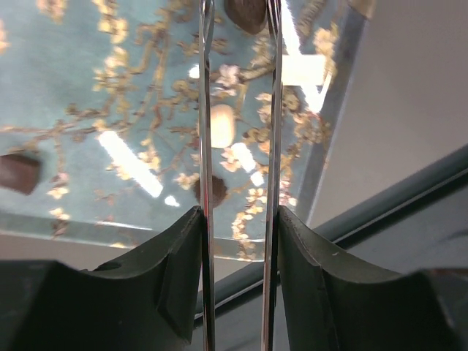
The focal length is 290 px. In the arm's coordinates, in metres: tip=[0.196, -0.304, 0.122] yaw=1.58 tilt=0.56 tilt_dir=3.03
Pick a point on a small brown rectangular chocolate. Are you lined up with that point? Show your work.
Small brown rectangular chocolate: at (20, 170)
Spot straight below the gripper: (232, 160)
Error right in the picture ≈ -0.167 m
Error up in the picture ≈ 0.003 m
Picture right, in the arm's axes = (cos(yaw), sin(yaw)) = (cos(1.58), sin(1.58)) = (-0.009, 1.000)
Picture up, in the arm's axes = (-sin(yaw), cos(yaw)) = (-1.000, -0.009)
Move = error right · picture right + error up · picture up = -0.167 · (-0.009, 1.000) + 0.003 · (-1.000, -0.009) = (-0.001, -0.167) m
Goal = tip + move = (0.196, -0.304) + (-0.001, -0.167) = (0.195, -0.471) m
Length of the move = √((-0.001)² + (-0.167)²) = 0.167 m
Lined up (within 0.02 m)? 0.167 ≥ 0.02, so no
